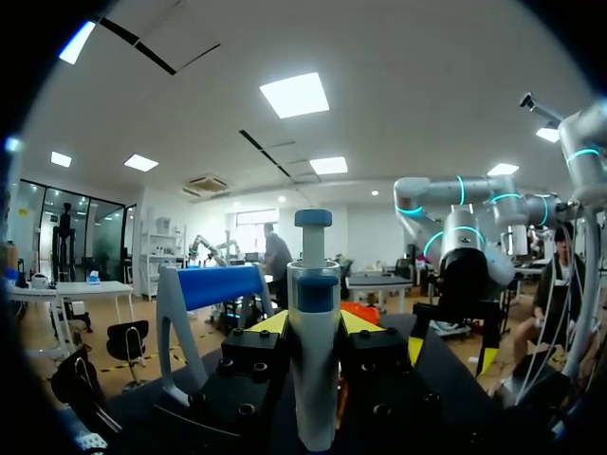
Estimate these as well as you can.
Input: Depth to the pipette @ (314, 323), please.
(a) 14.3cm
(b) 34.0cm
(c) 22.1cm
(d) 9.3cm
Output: d
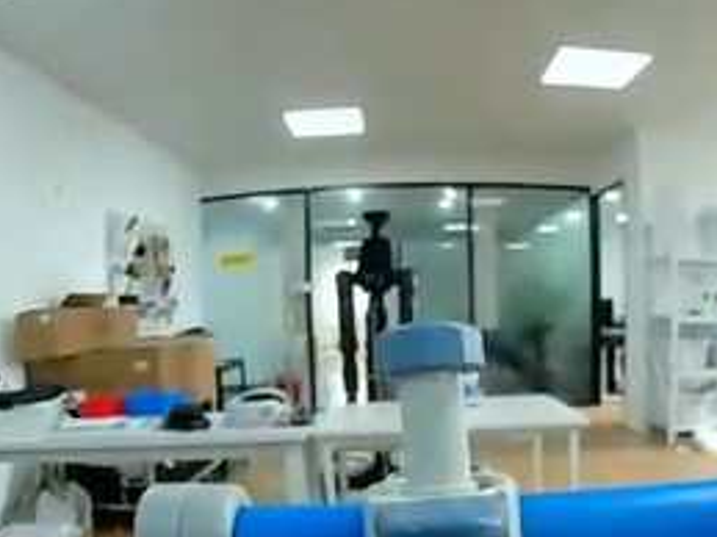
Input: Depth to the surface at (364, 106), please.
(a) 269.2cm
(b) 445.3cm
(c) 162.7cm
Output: b
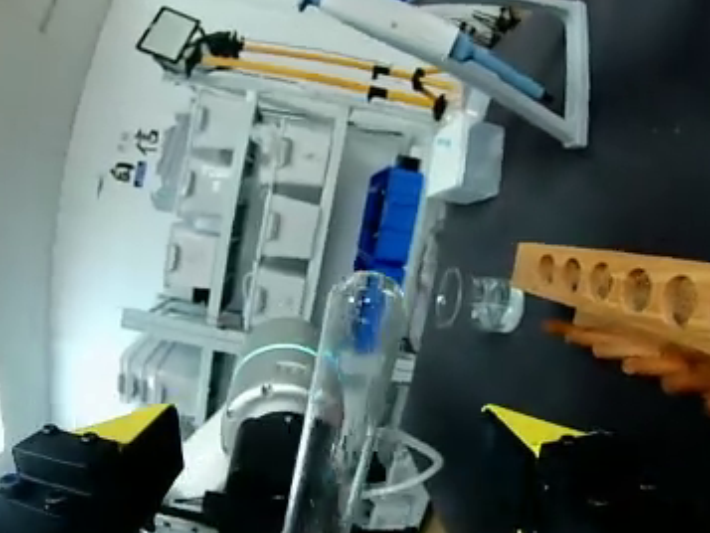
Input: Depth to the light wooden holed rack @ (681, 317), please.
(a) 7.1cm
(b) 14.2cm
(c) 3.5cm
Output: b
